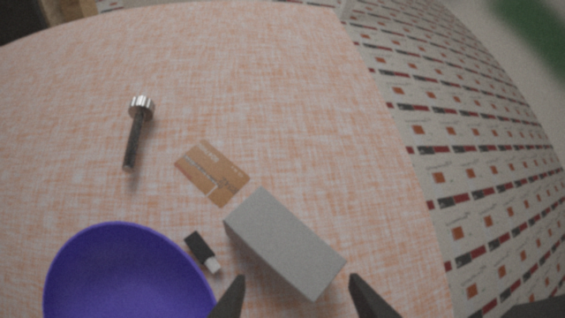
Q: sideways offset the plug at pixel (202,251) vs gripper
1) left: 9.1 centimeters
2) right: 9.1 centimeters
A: 1
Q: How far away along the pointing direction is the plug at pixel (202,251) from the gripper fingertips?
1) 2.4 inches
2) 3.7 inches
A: 2
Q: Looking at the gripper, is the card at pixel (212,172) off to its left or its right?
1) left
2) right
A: 1
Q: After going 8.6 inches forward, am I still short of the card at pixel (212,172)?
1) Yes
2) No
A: 2
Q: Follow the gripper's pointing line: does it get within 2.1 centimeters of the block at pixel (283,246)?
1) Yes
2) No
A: 1
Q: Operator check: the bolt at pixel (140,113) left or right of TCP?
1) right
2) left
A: 2
